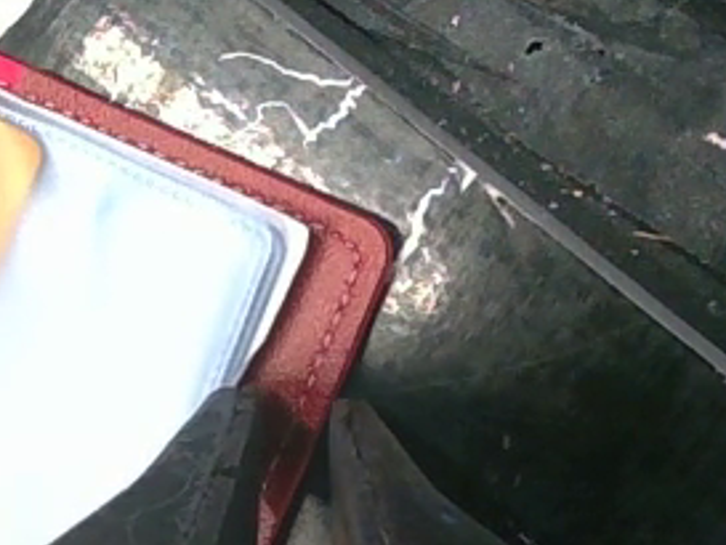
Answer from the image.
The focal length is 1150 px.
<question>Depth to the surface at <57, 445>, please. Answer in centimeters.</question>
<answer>15.5 centimeters.</answer>
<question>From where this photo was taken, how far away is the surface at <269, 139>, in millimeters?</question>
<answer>152 millimeters.</answer>
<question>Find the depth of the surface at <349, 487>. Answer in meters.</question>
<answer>0.126 meters.</answer>
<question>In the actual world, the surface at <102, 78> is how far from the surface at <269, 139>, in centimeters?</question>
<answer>2.6 centimeters.</answer>
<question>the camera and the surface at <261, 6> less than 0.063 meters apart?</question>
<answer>No.</answer>
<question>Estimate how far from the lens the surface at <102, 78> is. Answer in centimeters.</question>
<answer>15.7 centimeters.</answer>
